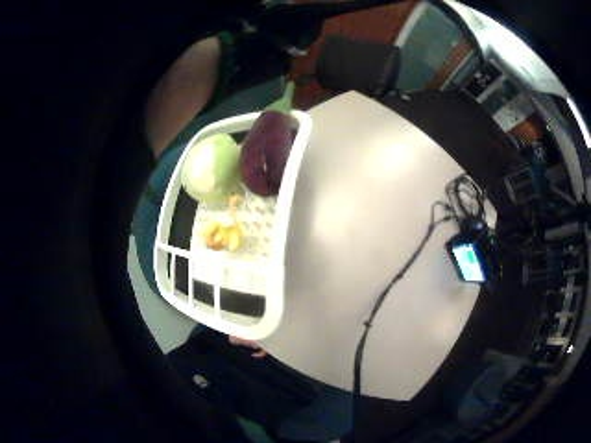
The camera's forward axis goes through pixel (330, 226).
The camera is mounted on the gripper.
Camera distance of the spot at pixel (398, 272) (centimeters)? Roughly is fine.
I'd estimate 26cm.
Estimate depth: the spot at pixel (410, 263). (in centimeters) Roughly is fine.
The spot at pixel (410, 263) sits about 26cm away.
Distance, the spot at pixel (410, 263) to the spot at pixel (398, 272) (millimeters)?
Roughly 34mm.
